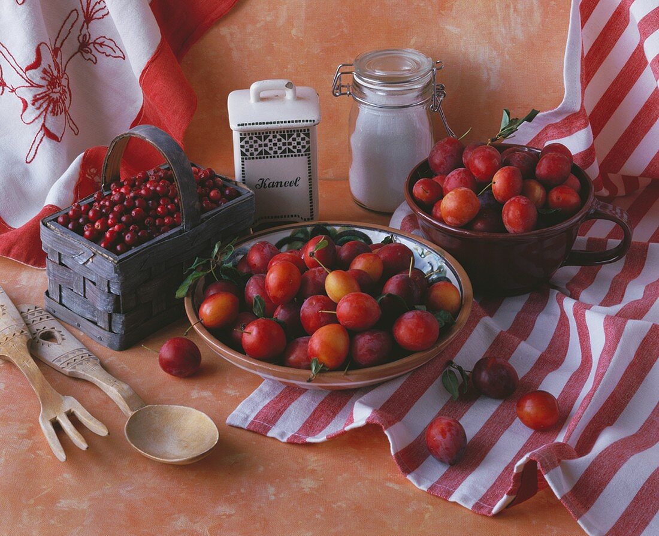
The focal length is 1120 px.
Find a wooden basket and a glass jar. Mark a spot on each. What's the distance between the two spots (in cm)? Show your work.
Wooden basket: pixel (144, 267), depth ≈ 105.2 cm
Glass jar: pixel (389, 121), depth ≈ 124.4 cm
Difference across the image ≈ 29.0 cm
Depth difference = 124.4 − 105.2 = 19.2 cm
Total distance = √(difference across the image² + depth difference²) = √(29.0² + 19.2²) = 34.8 cm
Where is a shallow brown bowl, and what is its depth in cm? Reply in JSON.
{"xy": [357, 375], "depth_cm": 96.4}
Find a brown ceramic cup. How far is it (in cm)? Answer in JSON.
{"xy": [521, 248], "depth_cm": 109.1}
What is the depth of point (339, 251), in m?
1.08
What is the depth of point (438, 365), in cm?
104.2
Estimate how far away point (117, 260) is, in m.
1.02
